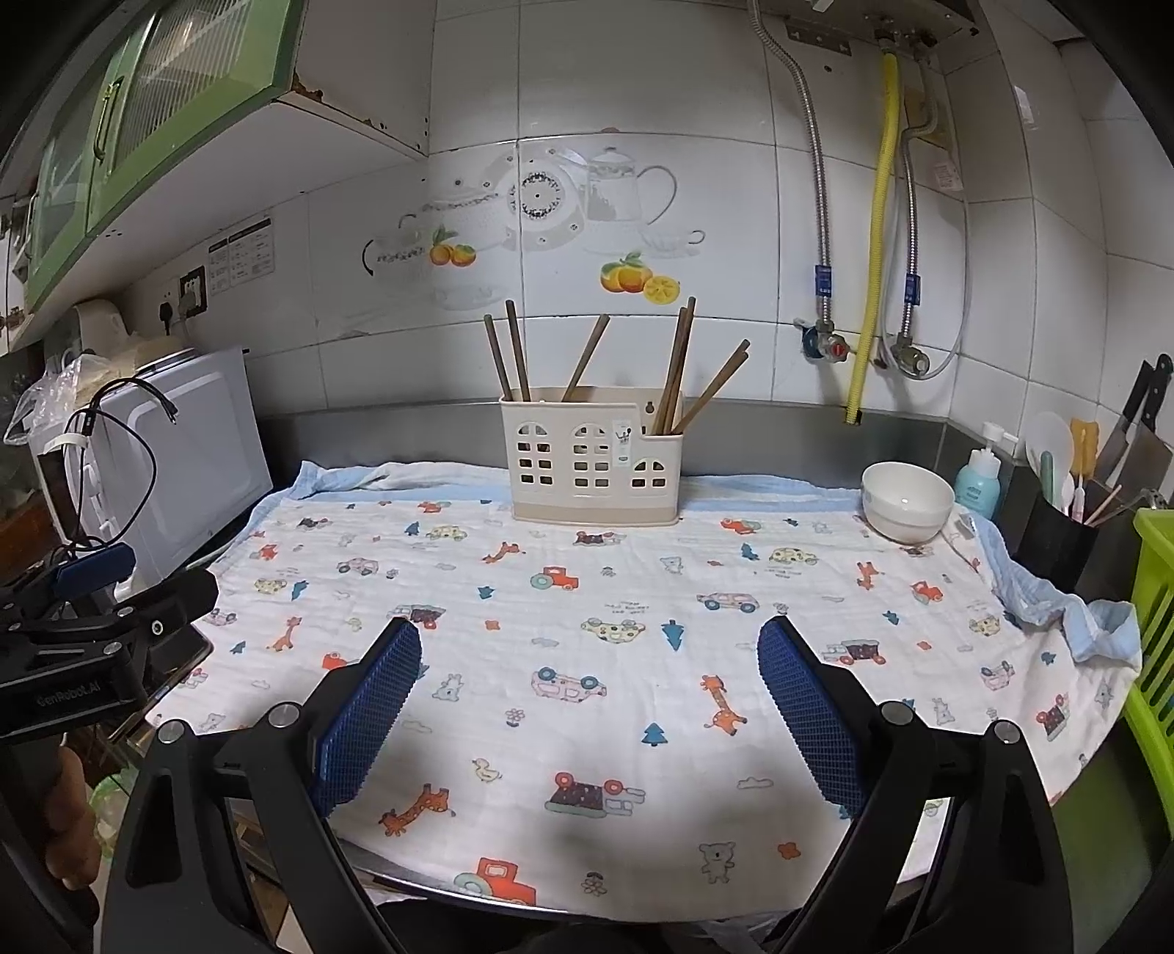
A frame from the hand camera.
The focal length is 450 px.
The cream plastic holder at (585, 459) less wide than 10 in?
Yes
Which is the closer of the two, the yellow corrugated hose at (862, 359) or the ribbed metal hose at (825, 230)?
It's the ribbed metal hose.
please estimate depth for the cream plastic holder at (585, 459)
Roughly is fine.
Depth: 0.48 m.
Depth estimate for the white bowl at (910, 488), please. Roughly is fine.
Estimated at 0.48 m.
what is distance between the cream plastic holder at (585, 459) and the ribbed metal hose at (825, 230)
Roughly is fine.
Around 0.42 m, point to point.
